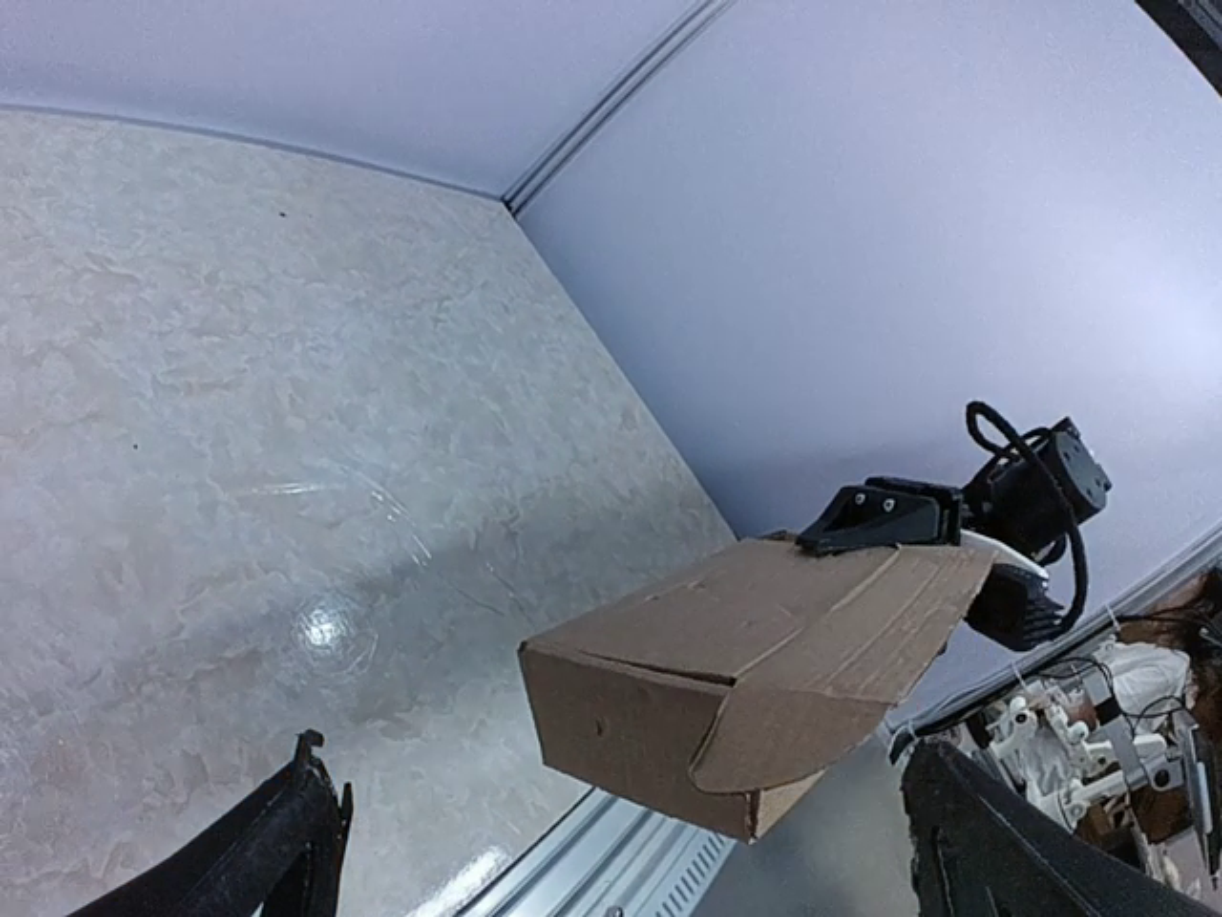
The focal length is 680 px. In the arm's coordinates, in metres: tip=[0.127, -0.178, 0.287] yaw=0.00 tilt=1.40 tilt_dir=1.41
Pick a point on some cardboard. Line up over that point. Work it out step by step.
Cardboard: pixel (701, 698)
Going straight down, the gripper lands at: (200, 911)
Offset right in the picture ≈ 0.069 m
Offset up in the picture ≈ 0.060 m
Picture right, in the arm's axes = (cos(yaw), sin(yaw)) = (cos(0.00), sin(0.00)) = (1.000, 0.000)
Picture up, in the arm's axes = (-sin(yaw), cos(yaw)) = (0.000, 1.000)
Move = offset right × picture right + offset up × picture up = 0.069 × (1.000, 0.000) + 0.060 × (0.000, 1.000) = (0.069, 0.060) m
New position = tip + move = (0.127, -0.178) + (0.069, 0.060) = (0.196, -0.118) m
Distance to move = √(0.069² + 0.060²) = 0.091 m
Lined up already (within 0.02 m)? 0.091 ≥ 0.02, so no
